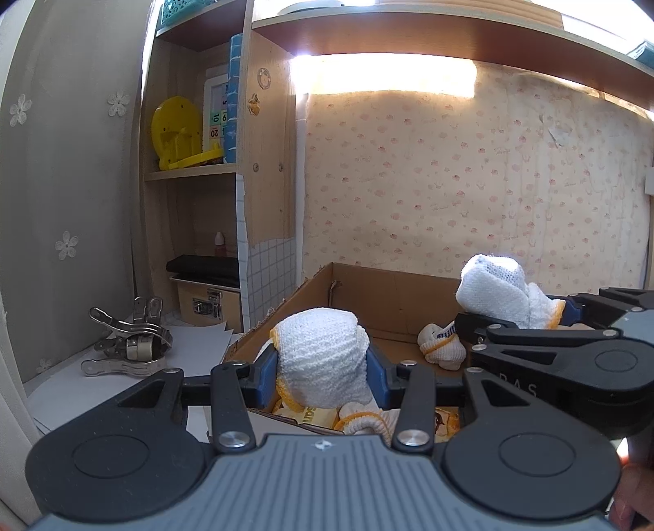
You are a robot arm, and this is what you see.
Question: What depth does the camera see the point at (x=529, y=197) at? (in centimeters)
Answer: Around 33.6 cm.

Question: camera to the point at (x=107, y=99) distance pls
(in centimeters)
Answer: I'd say 25.6 cm.

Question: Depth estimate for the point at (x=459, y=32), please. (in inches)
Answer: 9.2 in.

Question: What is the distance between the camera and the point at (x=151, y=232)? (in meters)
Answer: Somewhere near 0.443 m.

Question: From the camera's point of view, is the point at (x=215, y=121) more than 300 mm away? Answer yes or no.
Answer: Yes

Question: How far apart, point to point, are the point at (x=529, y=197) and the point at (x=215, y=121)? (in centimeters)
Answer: Around 50.3 cm.

